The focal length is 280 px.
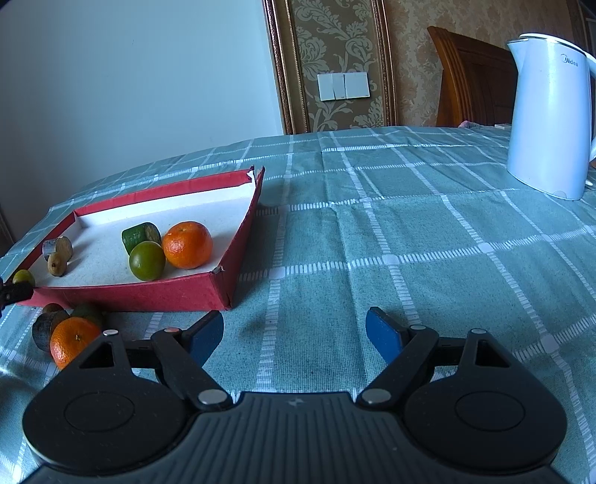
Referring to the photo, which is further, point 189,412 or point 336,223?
point 336,223

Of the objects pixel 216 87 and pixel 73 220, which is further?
pixel 216 87

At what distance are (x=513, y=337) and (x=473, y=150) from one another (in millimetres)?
423

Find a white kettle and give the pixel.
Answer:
[548, 115]

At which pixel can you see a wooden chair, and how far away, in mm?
(469, 75), 772 mm

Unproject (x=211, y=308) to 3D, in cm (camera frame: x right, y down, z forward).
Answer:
(-6.0, 4.3, 18.7)

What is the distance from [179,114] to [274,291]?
31.92 inches

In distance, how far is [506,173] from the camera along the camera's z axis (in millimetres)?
326

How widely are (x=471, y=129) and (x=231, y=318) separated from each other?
71.5cm

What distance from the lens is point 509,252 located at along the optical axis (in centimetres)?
19.0

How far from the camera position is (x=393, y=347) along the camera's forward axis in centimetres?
9.8

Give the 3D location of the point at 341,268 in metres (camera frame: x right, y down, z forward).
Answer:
(0.034, 0.016, 0.208)

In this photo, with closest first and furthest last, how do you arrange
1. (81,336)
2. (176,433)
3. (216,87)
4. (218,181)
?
1. (176,433)
2. (81,336)
3. (218,181)
4. (216,87)

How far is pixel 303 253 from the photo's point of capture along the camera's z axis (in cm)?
23.0

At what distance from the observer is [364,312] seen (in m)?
0.17

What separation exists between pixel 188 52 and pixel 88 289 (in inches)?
32.46

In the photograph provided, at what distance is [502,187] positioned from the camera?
0.29 metres

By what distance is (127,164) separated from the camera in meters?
0.79

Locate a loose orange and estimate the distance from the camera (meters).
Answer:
(73,344), 0.126 meters

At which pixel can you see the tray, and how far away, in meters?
(149, 296), 0.178 meters

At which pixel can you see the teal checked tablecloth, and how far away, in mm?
(410, 238), 228 mm

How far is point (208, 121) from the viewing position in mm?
805
